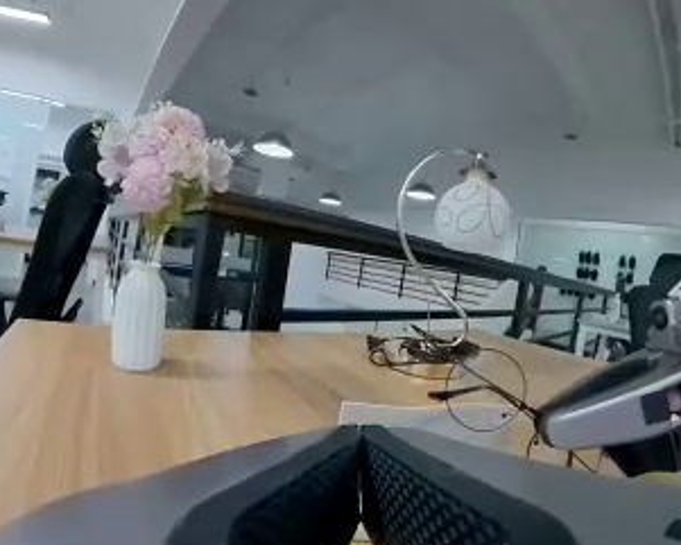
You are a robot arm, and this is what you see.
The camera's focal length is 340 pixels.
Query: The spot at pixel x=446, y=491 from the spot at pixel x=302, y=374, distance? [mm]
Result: 423mm
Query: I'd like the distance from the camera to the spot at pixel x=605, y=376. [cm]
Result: 21.7cm
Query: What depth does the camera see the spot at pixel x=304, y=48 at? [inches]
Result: 134.8in
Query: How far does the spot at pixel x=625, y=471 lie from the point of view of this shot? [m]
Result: 0.180m
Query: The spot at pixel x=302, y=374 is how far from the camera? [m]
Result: 0.472m
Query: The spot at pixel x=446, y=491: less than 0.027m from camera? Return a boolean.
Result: false
